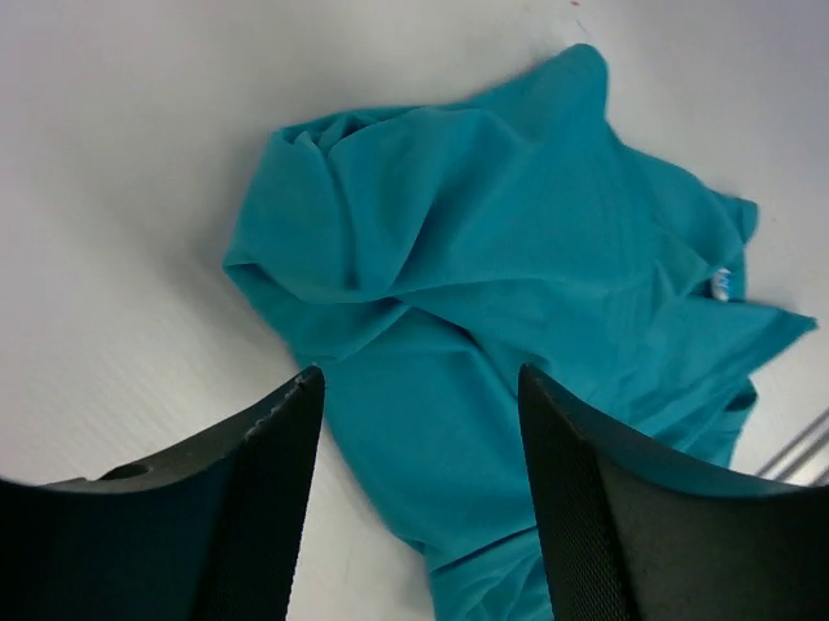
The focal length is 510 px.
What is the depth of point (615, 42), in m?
0.28
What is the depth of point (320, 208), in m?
0.23
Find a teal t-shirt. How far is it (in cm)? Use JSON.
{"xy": [518, 259], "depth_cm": 24.5}
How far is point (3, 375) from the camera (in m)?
0.22
